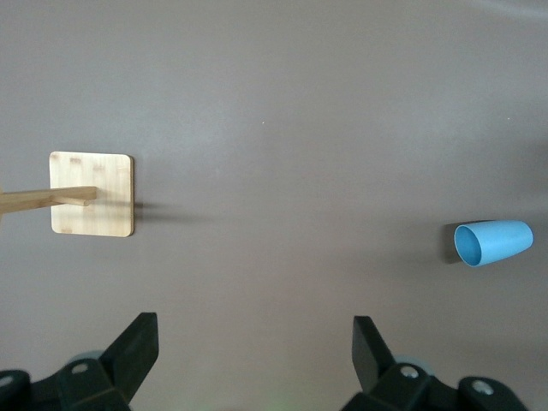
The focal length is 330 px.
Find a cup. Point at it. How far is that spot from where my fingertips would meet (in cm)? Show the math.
Where the fingertips would meet: at (255, 334), depth ≈ 16.4 cm
Cup: at (493, 243), depth ≈ 56.9 cm
Forward = object depth - fingertip depth = 56.9 - 16.4 = 40.5 cm
Right of the fingertips ≈ 38.5 cm
Down from the fingertips ≈ -0.3 cm
Straight-line distance = sqrt(forward^2 + right^2 + down^2) = sqrt(40.5^2 + 38.5^2 + (-0.3)^2) = 55.9 cm
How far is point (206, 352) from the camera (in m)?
0.683
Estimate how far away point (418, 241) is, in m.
0.640
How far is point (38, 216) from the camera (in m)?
0.661
